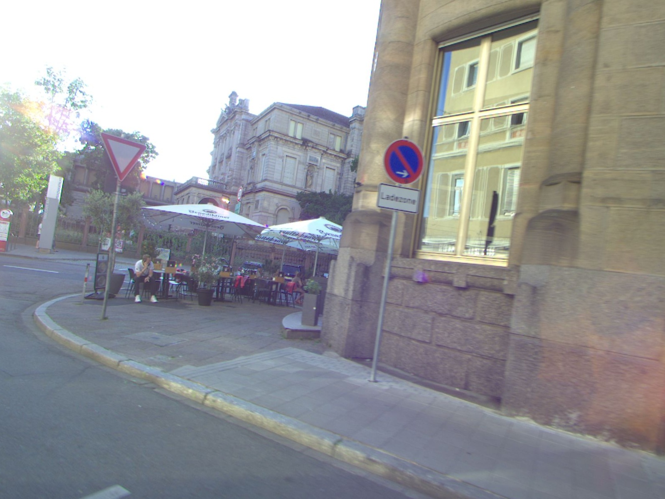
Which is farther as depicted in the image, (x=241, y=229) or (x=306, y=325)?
(x=241, y=229)

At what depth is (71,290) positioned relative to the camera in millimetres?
11481

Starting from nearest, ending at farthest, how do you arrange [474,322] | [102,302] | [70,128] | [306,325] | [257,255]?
1. [474,322]
2. [306,325]
3. [102,302]
4. [257,255]
5. [70,128]

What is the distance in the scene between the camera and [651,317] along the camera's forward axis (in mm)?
4230

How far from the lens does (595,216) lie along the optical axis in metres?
4.59

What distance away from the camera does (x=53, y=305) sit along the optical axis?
899 cm

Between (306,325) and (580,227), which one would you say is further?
(306,325)

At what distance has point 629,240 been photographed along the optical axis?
440cm

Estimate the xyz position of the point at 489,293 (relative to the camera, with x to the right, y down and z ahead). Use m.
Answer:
(2.17, 0.58, 5.58)

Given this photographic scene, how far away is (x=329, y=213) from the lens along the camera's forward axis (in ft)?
127

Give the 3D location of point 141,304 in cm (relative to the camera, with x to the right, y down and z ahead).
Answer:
(-478, 132, 1040)

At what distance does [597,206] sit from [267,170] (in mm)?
38347

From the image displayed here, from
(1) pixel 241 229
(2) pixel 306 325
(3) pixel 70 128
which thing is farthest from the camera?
(3) pixel 70 128

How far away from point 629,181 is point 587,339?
1754 millimetres

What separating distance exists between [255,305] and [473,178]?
817 centimetres

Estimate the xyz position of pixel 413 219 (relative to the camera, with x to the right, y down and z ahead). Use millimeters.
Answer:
(1411, -506, 7123)

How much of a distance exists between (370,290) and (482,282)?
1.88 meters

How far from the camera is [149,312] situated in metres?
9.03

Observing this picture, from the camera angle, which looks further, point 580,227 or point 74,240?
point 74,240

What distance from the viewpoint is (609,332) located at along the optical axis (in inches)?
173

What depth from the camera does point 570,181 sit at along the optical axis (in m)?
4.86

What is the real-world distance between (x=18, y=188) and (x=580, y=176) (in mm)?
32843

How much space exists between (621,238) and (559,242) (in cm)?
61
